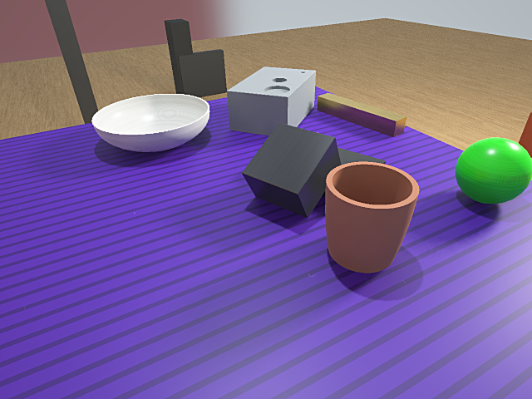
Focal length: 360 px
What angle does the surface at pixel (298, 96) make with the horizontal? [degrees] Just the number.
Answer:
90
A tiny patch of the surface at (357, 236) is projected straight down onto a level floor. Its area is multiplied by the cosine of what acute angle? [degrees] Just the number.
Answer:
86
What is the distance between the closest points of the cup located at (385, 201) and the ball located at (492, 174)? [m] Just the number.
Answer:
0.097
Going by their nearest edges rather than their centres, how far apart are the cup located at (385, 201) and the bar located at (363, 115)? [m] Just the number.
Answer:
0.222
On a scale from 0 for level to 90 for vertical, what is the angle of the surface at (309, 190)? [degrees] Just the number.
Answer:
90
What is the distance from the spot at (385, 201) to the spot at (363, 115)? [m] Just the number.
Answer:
0.264
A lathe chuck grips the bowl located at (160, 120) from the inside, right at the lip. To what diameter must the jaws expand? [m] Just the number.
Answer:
0.155
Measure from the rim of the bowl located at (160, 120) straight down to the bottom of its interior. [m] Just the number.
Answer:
0.040
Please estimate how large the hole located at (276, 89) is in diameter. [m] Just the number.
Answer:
0.038
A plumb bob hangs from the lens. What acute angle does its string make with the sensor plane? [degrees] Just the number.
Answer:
34
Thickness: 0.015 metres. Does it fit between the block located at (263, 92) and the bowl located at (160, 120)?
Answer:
Yes.
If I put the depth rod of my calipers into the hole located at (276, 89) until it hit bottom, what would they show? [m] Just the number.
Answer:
0.005
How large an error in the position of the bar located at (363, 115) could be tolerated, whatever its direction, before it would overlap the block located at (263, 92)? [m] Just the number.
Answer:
0.010
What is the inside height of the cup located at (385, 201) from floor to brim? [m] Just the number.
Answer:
0.066
